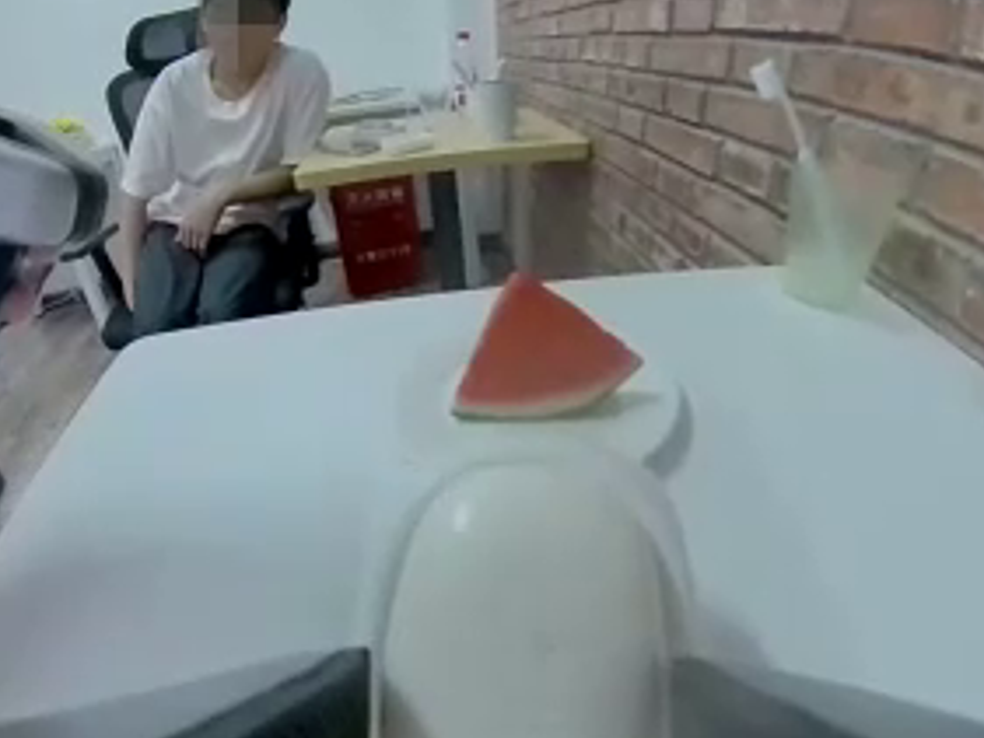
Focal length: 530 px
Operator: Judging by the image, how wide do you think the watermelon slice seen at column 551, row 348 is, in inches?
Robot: 2.5 in
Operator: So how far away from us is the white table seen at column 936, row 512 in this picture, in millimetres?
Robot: Approximately 207 mm.
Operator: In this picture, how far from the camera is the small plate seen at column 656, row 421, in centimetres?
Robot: The depth is 25.5 cm.
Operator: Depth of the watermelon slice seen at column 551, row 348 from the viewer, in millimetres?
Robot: About 239 mm from the camera.
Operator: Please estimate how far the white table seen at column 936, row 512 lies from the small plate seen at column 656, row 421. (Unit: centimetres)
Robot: About 14.0 cm apart.
